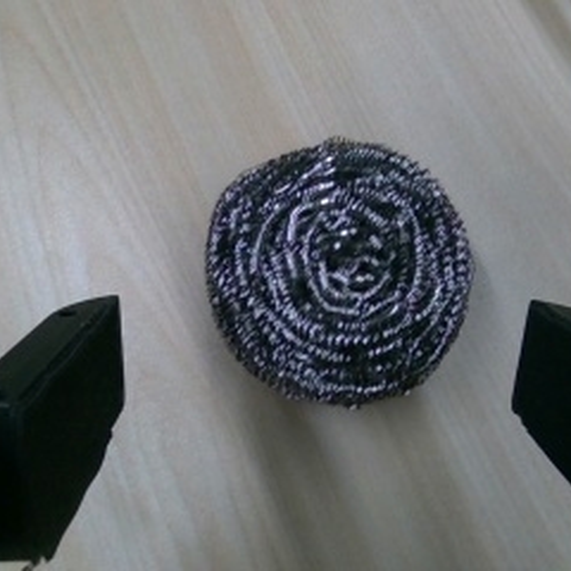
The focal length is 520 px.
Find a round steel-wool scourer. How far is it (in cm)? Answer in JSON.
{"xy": [341, 255], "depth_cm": 10.8}
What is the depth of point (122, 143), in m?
0.156
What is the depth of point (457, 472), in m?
0.135
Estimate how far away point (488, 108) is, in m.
0.149
